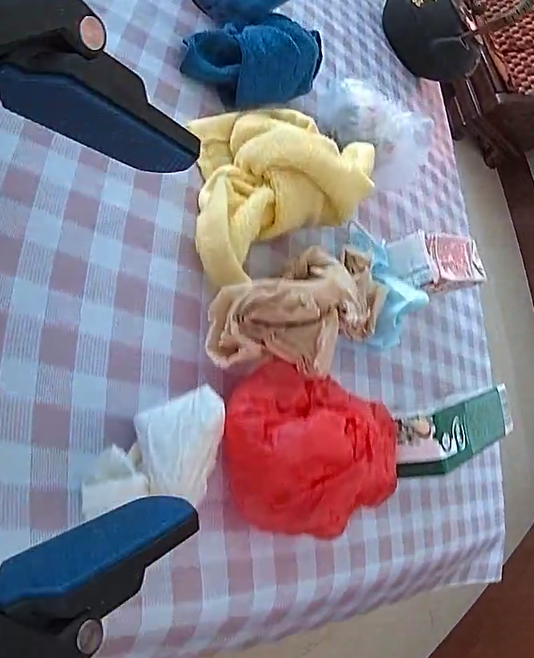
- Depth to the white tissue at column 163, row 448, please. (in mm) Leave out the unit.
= 158
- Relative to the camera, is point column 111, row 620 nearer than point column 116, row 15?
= yes
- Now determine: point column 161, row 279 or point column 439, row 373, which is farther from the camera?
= point column 439, row 373
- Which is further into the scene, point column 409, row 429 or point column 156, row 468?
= point column 409, row 429
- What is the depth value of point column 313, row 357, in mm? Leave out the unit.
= 206
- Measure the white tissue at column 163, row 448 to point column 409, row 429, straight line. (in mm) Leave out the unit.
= 153
